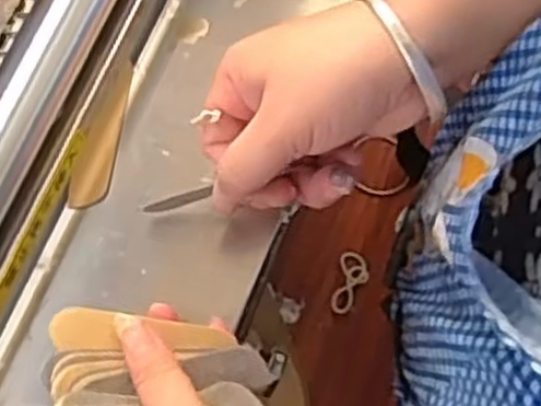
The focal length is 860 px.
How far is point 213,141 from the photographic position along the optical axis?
0.376 m

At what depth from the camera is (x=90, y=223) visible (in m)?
0.415

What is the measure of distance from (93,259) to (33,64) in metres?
0.102

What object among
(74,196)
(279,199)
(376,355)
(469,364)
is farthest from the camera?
(376,355)

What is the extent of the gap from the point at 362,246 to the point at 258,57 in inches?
11.52

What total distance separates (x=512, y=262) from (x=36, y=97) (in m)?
0.240

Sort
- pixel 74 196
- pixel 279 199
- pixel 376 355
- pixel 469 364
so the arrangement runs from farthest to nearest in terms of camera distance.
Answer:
pixel 376 355, pixel 74 196, pixel 279 199, pixel 469 364

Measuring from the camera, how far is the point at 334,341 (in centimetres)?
60.4

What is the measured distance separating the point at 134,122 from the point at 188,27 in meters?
0.057

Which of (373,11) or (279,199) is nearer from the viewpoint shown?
(373,11)

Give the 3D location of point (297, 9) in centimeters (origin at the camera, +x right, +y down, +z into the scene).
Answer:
(1.4, -10.1, 44.8)

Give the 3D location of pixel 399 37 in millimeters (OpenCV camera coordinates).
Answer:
(49, -63, 332)

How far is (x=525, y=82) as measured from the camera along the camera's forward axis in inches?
12.13

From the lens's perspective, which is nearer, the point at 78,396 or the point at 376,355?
the point at 78,396

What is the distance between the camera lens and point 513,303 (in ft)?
0.942

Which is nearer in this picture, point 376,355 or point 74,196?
point 74,196

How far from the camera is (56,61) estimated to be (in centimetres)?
41.8

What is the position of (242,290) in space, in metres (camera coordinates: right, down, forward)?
(-0.014, 0.042, 0.427)

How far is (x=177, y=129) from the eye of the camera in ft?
1.401

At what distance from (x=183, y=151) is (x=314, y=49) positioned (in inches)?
4.47

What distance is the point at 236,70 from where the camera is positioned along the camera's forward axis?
360 millimetres

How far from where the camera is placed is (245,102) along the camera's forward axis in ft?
1.177

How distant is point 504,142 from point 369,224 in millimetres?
313
